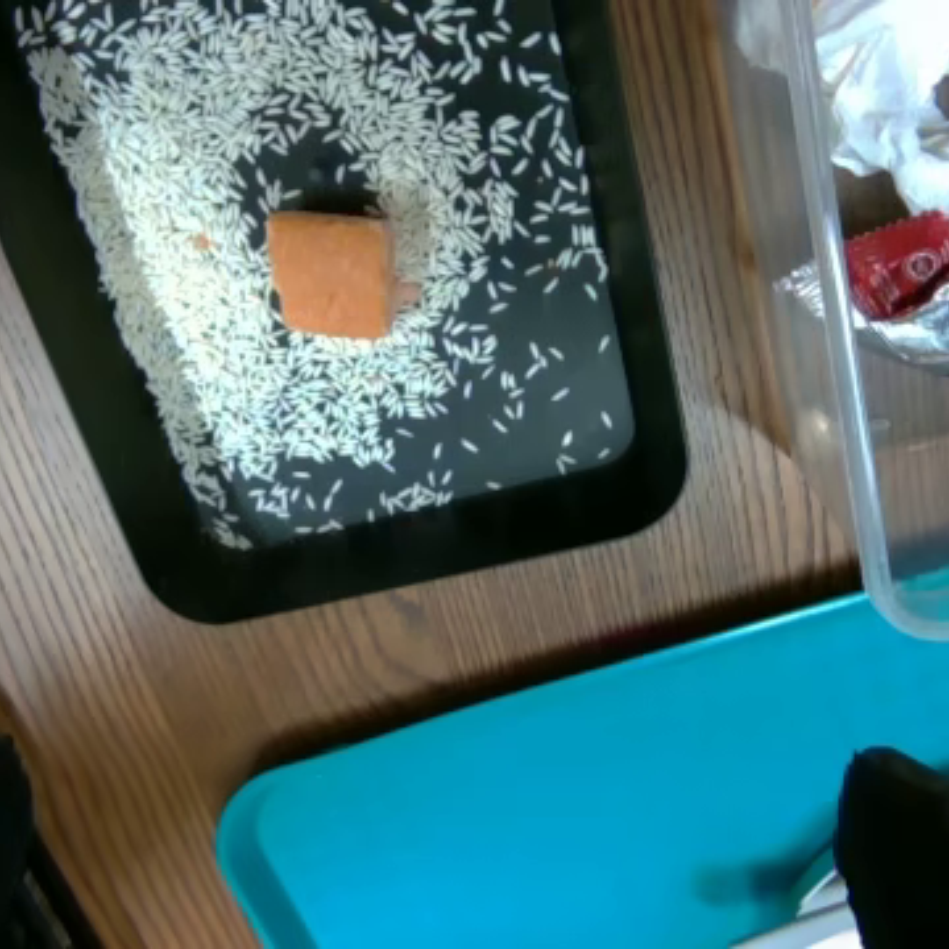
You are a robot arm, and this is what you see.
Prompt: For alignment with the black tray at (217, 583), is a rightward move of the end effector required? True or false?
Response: false

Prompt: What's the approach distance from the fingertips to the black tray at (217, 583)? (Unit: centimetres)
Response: roughly 19.5 centimetres

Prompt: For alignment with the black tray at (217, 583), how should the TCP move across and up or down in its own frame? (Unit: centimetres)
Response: left by 8.0 centimetres, down by 10.2 centimetres

